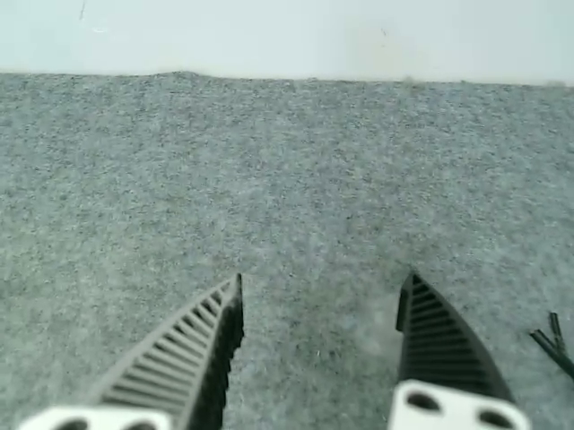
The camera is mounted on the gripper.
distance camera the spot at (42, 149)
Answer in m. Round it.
Estimated at 0.29 meters.
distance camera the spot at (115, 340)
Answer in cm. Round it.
Approximately 21 centimeters.
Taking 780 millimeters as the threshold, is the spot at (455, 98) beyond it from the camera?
nope
